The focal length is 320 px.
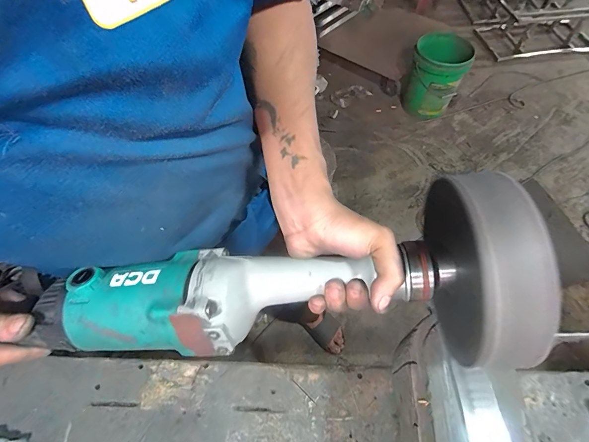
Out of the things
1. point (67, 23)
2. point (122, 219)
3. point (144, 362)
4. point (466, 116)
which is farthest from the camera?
point (466, 116)

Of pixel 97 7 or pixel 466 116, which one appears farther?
pixel 466 116

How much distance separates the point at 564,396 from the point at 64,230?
0.62 metres

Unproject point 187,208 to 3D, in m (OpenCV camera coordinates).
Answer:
(-0.096, -0.011, 0.291)

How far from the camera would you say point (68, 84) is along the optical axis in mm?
146

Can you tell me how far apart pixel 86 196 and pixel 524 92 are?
265.4 centimetres

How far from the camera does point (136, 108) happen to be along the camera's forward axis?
18.1cm

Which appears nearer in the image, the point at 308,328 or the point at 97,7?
the point at 97,7

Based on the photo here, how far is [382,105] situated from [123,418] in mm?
2098

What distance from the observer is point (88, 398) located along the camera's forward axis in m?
0.45

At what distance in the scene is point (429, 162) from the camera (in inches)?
70.18

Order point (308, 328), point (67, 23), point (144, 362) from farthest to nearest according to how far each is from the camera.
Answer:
point (308, 328)
point (144, 362)
point (67, 23)

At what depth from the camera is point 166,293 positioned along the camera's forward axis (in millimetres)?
280

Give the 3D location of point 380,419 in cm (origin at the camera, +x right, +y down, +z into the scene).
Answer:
(11.5, 26.7, 43.5)

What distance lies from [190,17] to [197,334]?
0.23 metres

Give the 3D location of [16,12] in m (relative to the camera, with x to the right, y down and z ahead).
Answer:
(-0.104, -0.078, 0.120)

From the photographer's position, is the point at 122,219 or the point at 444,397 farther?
the point at 444,397

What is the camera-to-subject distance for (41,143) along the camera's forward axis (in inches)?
6.63

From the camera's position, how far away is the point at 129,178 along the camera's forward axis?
22.0 cm

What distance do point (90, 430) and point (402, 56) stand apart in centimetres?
230.0

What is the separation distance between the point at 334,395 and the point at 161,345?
0.27 m

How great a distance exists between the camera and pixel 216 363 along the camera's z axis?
1.550 ft

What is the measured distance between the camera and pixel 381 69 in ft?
6.86
